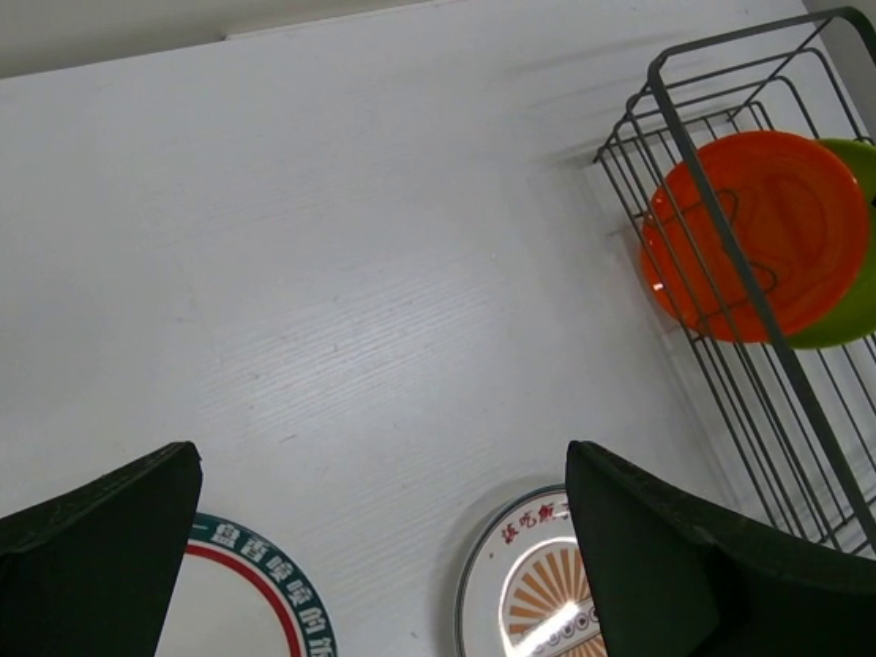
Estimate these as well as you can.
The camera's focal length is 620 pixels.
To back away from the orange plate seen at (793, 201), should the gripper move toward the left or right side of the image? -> left
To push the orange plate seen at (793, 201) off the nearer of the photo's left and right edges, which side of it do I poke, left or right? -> left
